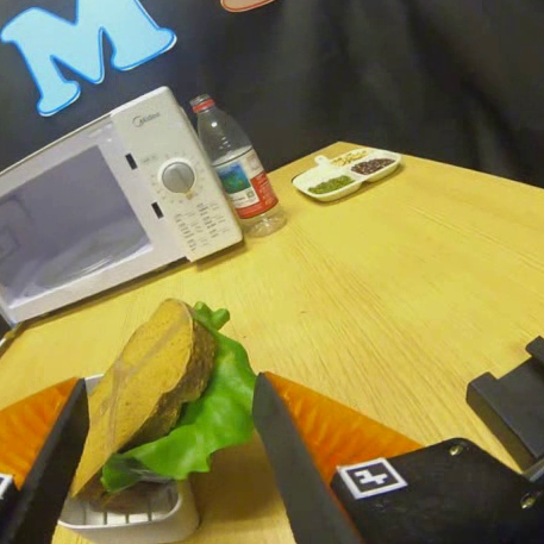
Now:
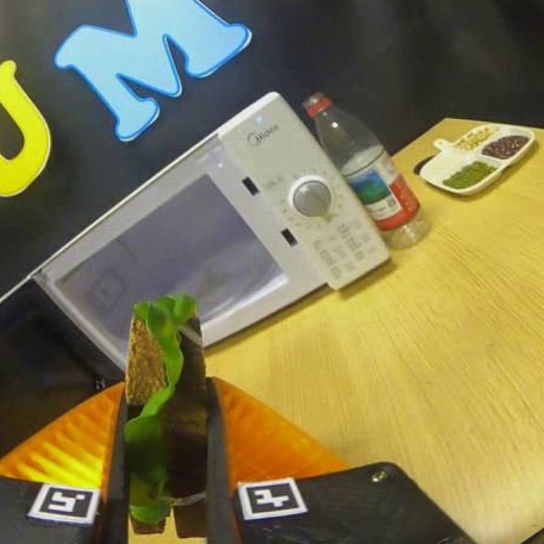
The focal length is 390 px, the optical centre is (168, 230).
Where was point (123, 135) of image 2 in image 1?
[43, 110]
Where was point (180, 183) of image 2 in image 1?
[73, 151]
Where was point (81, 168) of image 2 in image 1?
[0, 134]
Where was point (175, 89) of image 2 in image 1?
[98, 77]
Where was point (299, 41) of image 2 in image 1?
[218, 52]
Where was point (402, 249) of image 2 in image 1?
[257, 237]
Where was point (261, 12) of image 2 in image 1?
[192, 21]
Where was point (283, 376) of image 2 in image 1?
[135, 331]
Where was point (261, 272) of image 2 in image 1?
[134, 241]
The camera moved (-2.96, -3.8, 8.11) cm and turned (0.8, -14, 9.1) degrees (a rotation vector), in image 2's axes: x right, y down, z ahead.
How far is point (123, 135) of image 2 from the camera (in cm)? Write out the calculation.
Same point in image 1: (43, 110)
Lens distortion: too large to triangulate
Depth ≈ 76.7 cm
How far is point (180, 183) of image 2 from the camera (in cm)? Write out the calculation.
Same point in image 1: (73, 151)
Lens distortion: too large to triangulate
Depth ≈ 42.0 cm
